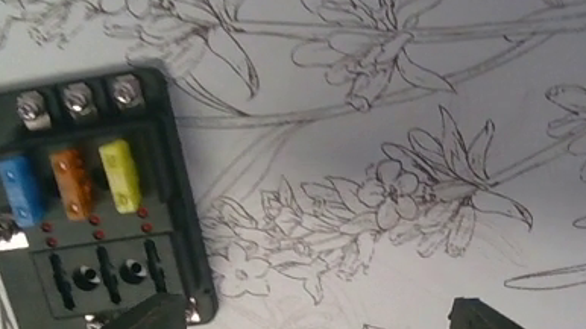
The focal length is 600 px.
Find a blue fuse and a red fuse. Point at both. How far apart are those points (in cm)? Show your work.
Blue fuse: pixel (23, 190), depth ~ 16.5 cm
Red fuse: pixel (70, 173), depth ~ 16.4 cm
Difference across the image ~ 1.4 cm
Depth difference = 16.5 - 16.4 = 0.1 cm
Distance = sqrt(difference across the image**2 + depth difference**2) = sqrt(1.4**2 + 0.1**2) = 1.4 cm
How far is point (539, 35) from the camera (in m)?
0.175
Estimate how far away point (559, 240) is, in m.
0.195
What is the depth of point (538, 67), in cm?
17.7
